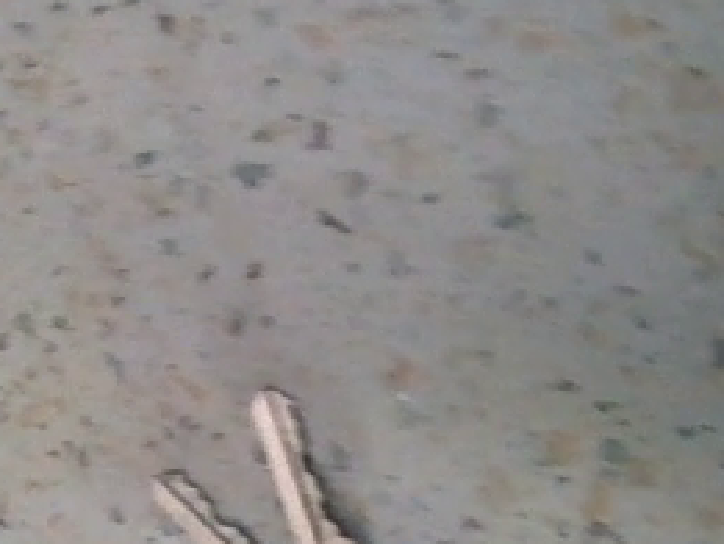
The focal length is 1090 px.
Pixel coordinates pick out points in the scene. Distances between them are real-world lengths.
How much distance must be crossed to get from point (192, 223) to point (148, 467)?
1.33 inches

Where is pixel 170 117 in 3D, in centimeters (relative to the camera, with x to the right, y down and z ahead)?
(-2.4, -1.9, 13.4)

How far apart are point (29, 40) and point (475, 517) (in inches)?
3.24

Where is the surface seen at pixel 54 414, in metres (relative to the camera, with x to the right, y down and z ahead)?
(-0.042, 0.020, 0.147)

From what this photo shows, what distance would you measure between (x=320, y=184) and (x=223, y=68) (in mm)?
18

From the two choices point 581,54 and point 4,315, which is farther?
point 4,315

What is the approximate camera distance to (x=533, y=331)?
12.1 centimetres

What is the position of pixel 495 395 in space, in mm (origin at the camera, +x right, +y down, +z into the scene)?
(15, 14, 124)

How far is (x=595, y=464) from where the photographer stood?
0.397ft

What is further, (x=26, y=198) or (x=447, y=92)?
(x=26, y=198)

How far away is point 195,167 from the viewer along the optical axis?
0.134m

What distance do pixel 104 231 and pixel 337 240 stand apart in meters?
0.032

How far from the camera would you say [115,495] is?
0.145 meters

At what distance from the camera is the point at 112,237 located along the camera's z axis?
139mm

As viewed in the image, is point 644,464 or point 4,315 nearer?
point 644,464

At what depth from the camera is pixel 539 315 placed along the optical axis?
0.121 metres

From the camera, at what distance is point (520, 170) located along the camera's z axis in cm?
12.0

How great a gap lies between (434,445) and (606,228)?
32 mm

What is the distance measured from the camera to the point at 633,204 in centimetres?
11.6

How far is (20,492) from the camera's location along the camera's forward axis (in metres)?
0.150

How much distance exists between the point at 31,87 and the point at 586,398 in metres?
0.080
